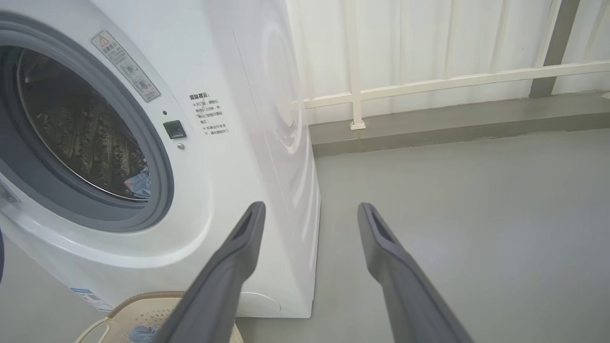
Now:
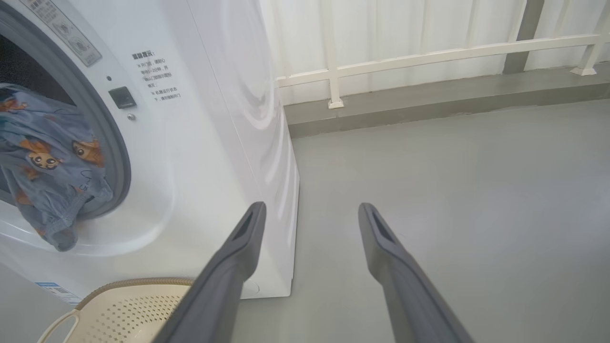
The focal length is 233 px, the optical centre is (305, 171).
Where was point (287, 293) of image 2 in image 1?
[307, 315]
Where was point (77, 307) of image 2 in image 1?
[109, 316]
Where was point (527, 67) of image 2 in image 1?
[555, 91]
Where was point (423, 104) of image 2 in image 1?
[447, 128]
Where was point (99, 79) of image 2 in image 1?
[156, 113]
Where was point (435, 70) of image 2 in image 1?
[459, 93]
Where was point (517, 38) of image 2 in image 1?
[544, 63]
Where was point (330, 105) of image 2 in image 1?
[352, 127]
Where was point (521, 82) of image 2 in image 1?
[548, 106]
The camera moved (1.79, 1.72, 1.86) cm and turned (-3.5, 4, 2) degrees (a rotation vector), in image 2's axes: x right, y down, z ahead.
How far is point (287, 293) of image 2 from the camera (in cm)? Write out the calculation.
Same point in image 1: (307, 315)
Lens distortion: small
Without the rotation = (307, 315) rotated by (3.5, -4, -2) degrees = (296, 296)
Parallax in x = 296 - 287 = 9 px, too small to triangulate
Depth ≈ 44.4 cm
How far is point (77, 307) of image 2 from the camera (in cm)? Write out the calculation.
Same point in image 1: (109, 316)
Lens distortion: too large to triangulate
Depth ≈ 39.7 cm
